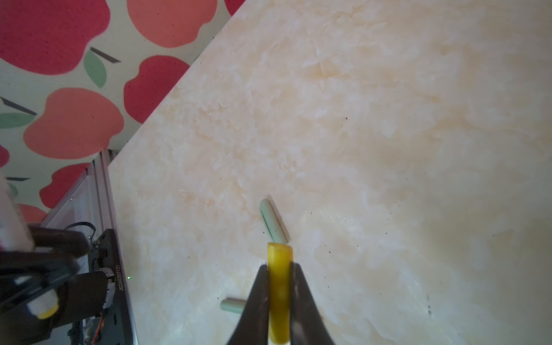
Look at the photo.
Going by depth from the camera, is the surface at column 348, row 32 the nearer one relative to the surface at column 421, row 30? Answer yes or no. Answer: no
Range to the surface at column 311, row 211, in m? Answer: ~0.228 m
I need the actual distance from the surface at column 308, row 32 to the surface at column 151, row 259, not the on-screen one. (in m) Answer: ~0.427 m
What distance separates the surface at column 308, row 32 from the camera, in m? Answer: ~0.304 m
Tell me the distance from the viewpoint to the surface at column 151, row 259. (in m) Answer: ~0.317 m
Which object lies further away from the lens, the surface at column 264, row 327 or the surface at column 473, row 148? Answer: the surface at column 473, row 148
Tell me how far it is between the surface at column 348, row 32 and the surface at column 311, row 211. (in m) Answer: ~0.238 m
